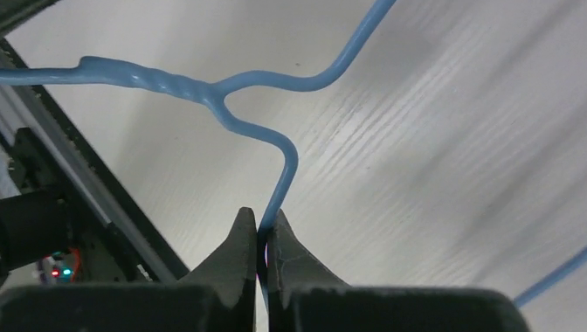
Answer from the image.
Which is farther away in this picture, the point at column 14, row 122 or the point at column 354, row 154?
The point at column 14, row 122.
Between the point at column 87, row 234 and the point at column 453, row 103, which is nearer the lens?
The point at column 453, row 103.
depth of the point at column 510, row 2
About 0.160 m.
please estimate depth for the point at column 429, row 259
About 0.195 m.
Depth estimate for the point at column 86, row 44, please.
About 0.297 m.
